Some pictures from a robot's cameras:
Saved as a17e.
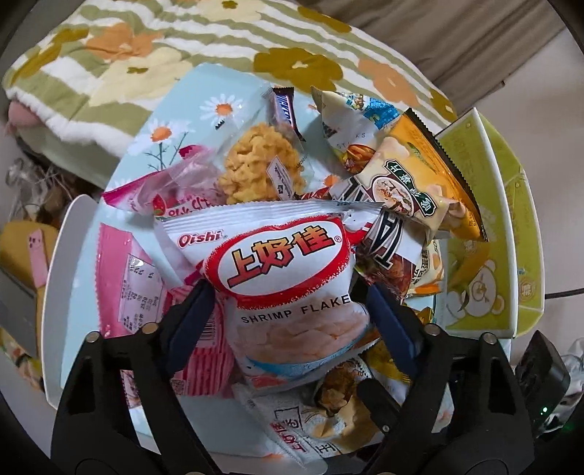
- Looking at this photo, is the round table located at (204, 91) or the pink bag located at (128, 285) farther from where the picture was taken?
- the round table
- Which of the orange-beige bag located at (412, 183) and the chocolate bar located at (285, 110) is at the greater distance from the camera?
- the chocolate bar
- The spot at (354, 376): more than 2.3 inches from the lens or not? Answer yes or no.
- yes
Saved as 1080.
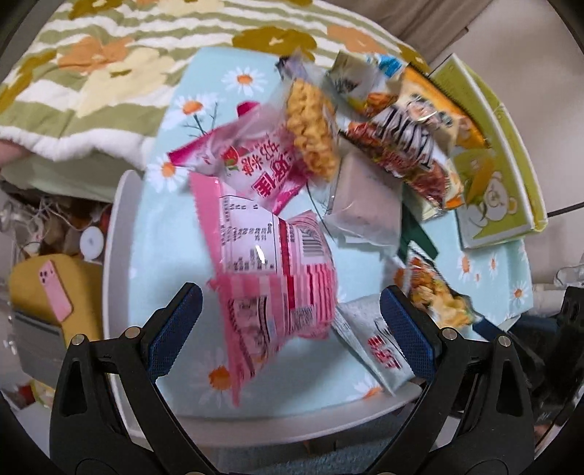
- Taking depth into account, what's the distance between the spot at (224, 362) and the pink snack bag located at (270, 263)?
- about 4.3 inches
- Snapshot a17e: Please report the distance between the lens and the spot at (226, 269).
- about 3.9 inches
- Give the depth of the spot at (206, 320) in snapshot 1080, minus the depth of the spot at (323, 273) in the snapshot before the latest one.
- 2.5 inches
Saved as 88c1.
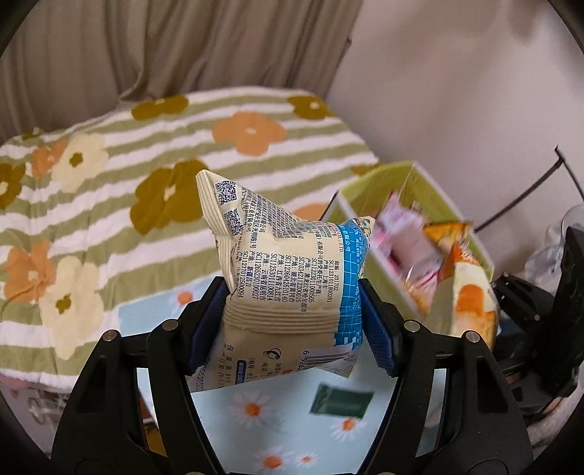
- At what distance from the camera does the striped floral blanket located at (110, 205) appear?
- about 21.2 inches
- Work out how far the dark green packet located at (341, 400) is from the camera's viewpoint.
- about 11.0 inches
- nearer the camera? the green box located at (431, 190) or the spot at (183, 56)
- the green box located at (431, 190)
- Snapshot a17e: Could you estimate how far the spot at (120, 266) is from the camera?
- about 3.8 inches
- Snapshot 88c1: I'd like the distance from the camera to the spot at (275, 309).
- about 3.6 inches
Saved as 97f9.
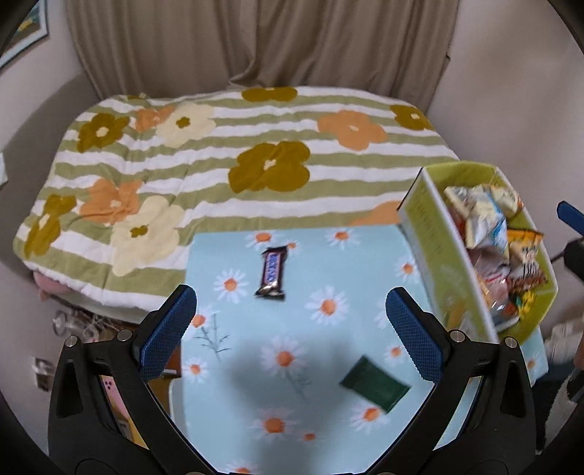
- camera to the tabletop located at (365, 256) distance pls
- about 14.8 inches
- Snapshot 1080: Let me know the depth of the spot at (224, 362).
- about 6.0 inches
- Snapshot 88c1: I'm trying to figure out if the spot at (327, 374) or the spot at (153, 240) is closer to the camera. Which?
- the spot at (327, 374)
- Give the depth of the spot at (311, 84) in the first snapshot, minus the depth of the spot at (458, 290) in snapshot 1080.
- 12.2 inches
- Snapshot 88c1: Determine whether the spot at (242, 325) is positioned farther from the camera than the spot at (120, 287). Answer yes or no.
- no
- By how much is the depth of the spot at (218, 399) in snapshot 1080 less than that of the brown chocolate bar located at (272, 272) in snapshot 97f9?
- 7.7 inches
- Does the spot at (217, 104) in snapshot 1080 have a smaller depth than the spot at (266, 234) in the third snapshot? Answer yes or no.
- no
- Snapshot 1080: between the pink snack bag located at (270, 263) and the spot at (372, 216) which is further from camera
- the spot at (372, 216)
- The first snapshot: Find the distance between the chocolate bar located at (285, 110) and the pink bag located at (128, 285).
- about 9.1 inches
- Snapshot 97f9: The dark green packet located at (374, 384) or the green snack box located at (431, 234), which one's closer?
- the dark green packet
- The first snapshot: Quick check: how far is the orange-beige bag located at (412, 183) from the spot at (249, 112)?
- about 7.9 inches
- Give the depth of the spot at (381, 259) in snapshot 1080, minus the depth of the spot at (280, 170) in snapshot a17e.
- 2.2 inches
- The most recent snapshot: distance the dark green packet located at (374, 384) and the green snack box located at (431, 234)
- about 9.7 inches
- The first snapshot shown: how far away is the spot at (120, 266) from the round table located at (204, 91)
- about 9.1 inches
